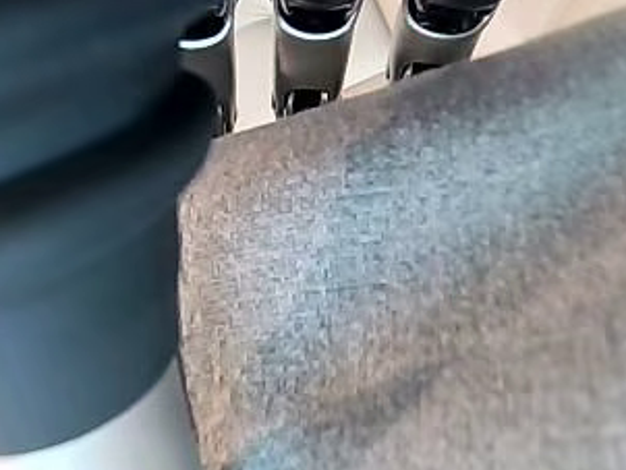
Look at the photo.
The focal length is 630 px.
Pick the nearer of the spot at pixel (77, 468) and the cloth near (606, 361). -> the spot at pixel (77, 468)
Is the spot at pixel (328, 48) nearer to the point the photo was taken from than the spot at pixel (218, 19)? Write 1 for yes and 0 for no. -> 0
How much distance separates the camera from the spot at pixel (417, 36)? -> approximately 142 millimetres
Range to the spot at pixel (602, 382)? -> approximately 94 millimetres
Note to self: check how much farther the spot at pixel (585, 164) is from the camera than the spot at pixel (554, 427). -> approximately 22 millimetres
